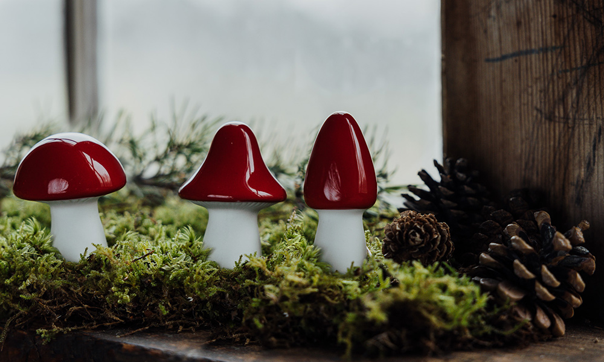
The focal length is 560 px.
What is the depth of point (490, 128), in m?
0.42
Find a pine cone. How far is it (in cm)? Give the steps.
Pixel: (537, 271)
Edge pixels: (491, 242), (581, 300)
Apparent size = √((581 - 491)² + (300 - 242)²) = 107 px
True size ≈ 6.2 cm
Depth = focal length · true size / apparent size = 560 · 6.2 / 107 = 32.4 cm
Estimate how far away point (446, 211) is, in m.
0.40
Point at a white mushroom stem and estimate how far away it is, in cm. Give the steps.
Pixel: (232, 230)
Edge pixels: (224, 267), (238, 202)
Apparent size = √((238 - 224)² + (267 - 202)²) = 66 px
True size ≈ 4.4 cm
Depth = focal length · true size / apparent size = 560 · 4.4 / 66 = 37.3 cm
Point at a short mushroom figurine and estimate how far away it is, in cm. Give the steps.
Pixel: (340, 189)
Edge pixels: (339, 112), (342, 271)
Apparent size = √((342 - 339)² + (271 - 112)²) = 159 px
True size ≈ 10.2 cm
Depth = focal length · true size / apparent size = 560 · 10.2 / 159 = 35.9 cm
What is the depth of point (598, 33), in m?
0.36
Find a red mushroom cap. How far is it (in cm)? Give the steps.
Pixel: (68, 169)
Edge pixels: (15, 174), (120, 165)
Apparent size = √((120 - 15)² + (174 - 165)²) = 105 px
True size ≈ 6.9 cm
Depth = focal length · true size / apparent size = 560 · 6.9 / 105 = 36.8 cm
